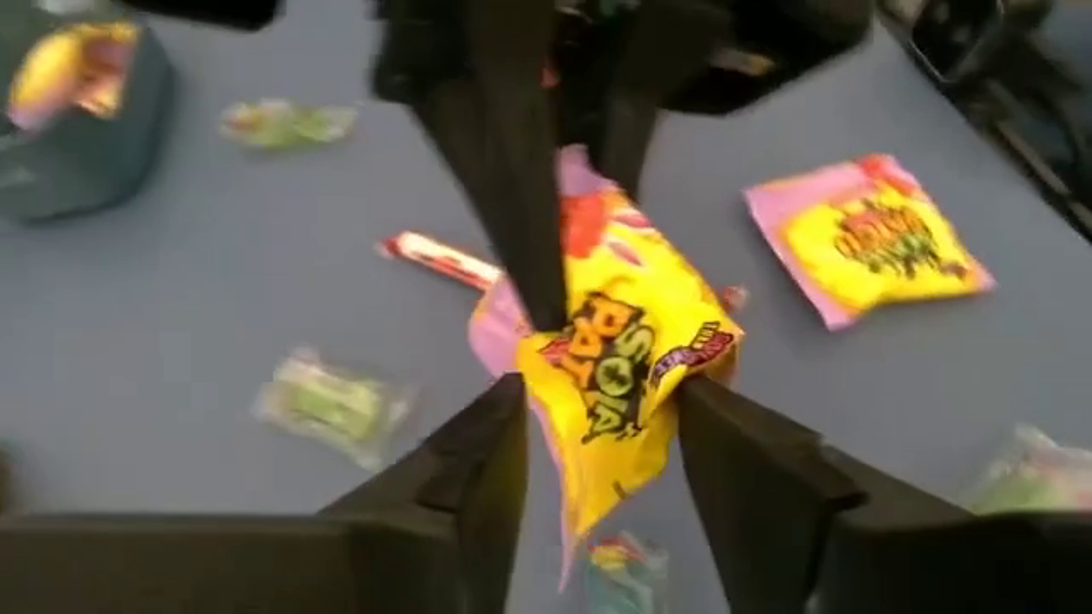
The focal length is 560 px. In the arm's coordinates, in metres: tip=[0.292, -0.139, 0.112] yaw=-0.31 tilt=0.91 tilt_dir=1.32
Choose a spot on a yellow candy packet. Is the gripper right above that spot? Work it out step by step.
Yellow candy packet: at (618, 369)
Where the gripper would land: (601, 434)
Gap right in the picture: about 0.004 m
Gap up in the picture: about 0.011 m
Picture right, in the arm's axes = (cos(yaw), sin(yaw)) = (cos(-0.31), sin(-0.31)) = (0.952, -0.305)
Picture up, in the arm's axes = (-sin(yaw), cos(yaw)) = (0.305, 0.952)
Move = gap right * picture right + gap up * picture up = 0.004 * (0.952, -0.305) + 0.011 * (0.305, 0.952) = (0.007, 0.009) m
Goal = tip + move = (0.292, -0.139) + (0.007, 0.009) = (0.299, -0.130) m
Distance to move = sqrt(0.007^2 + 0.009^2) = 0.011 m
Lined up (within 0.02 m)? 0.011 < 0.02, so yes
